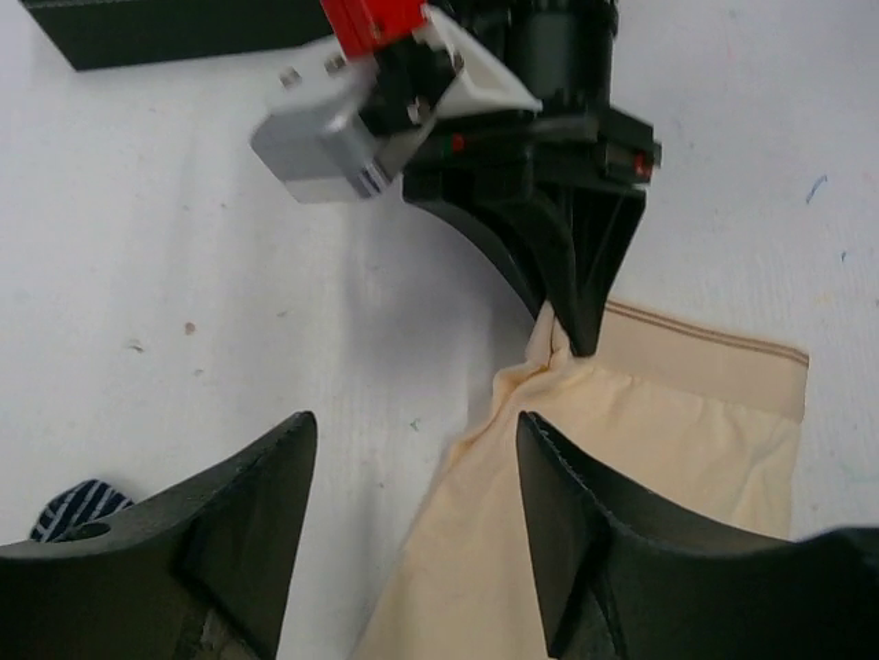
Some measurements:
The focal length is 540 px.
To bring the beige garment at pixel (691,409) to the horizontal middle of the image, push it to the left.
The beige garment at pixel (691,409) is placed, relative to the cloth at pixel (92,501), to the right in this shot.
